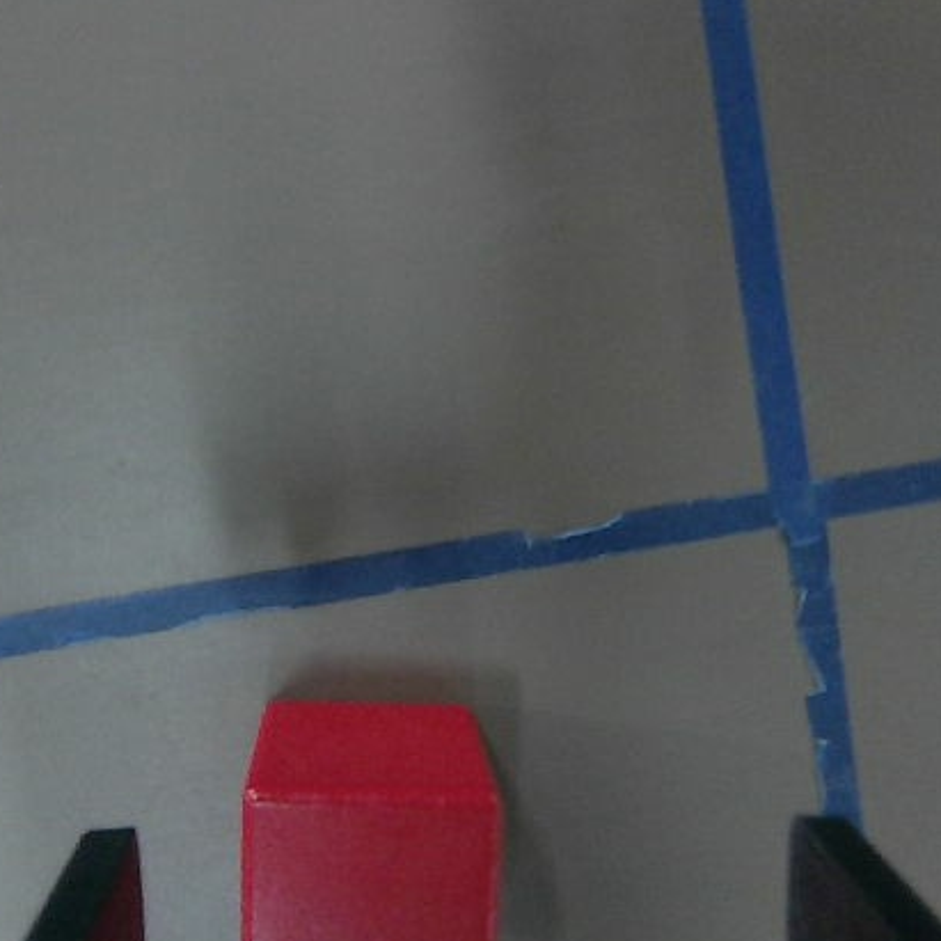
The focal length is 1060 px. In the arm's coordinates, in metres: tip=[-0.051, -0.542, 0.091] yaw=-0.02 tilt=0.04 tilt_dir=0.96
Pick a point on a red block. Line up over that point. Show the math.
Red block: pixel (372, 811)
Spot straight below the gripper: (424, 684)
Error right in the picture ~ -0.013 m
Error up in the picture ~ -0.010 m
Picture right, in the arm's axes = (cos(yaw), sin(yaw)) = (cos(-0.02), sin(-0.02)) = (1.000, -0.020)
Picture up, in the arm's axes = (-sin(yaw), cos(yaw)) = (0.020, 1.000)
Move = error right * picture right + error up * picture up = -0.013 * (1.000, -0.020) + (-0.010) * (0.020, 1.000) = (-0.013, -0.010) m
New position = tip + move = (-0.051, -0.542) + (-0.013, -0.010) = (-0.064, -0.552) m
Distance to move = sqrt((-0.013)**2 + (-0.010)**2) = 0.016 m
Already lined up (within 0.02 m)? 0.016 < 0.02, so yes
